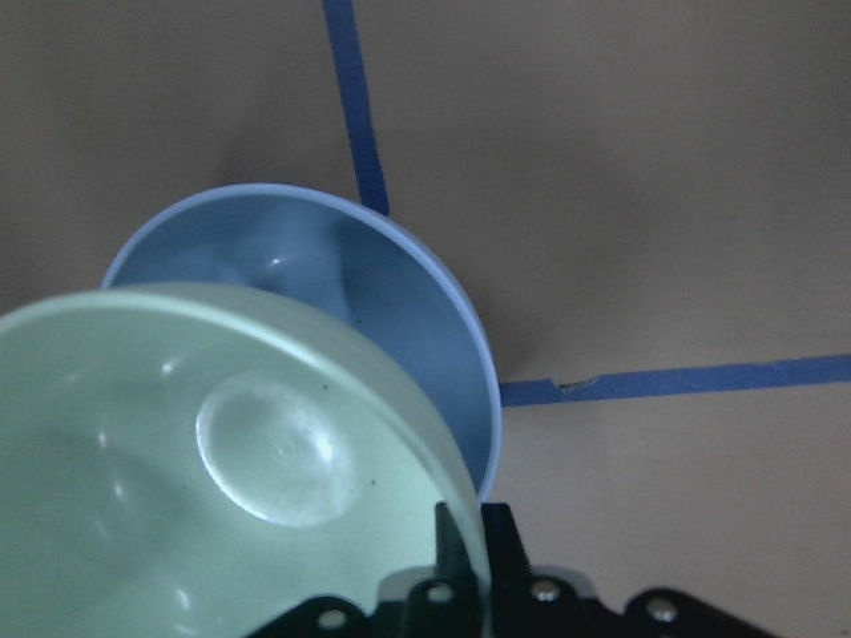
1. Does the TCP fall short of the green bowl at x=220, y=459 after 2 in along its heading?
no
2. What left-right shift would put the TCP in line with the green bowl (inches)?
left by 3.1
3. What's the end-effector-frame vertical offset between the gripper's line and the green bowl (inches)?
up by 0.3
